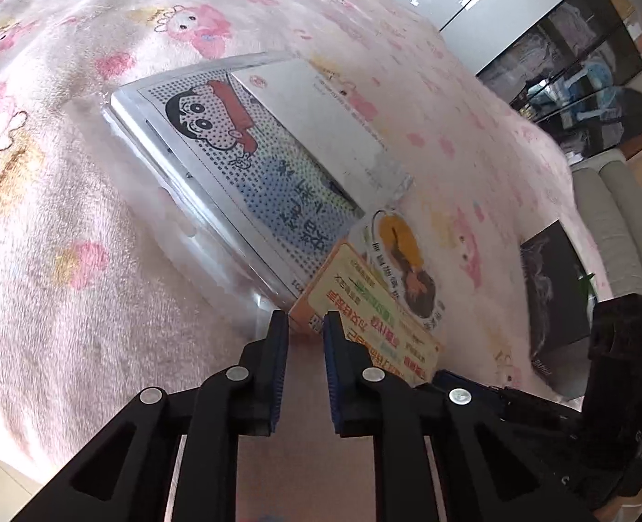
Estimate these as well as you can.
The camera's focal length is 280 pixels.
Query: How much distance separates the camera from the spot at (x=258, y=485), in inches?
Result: 3.4 in.
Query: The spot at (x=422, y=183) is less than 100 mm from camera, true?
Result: No.
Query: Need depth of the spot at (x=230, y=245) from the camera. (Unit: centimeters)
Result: 12.1 cm.
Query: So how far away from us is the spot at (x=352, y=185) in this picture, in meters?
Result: 0.178 m.
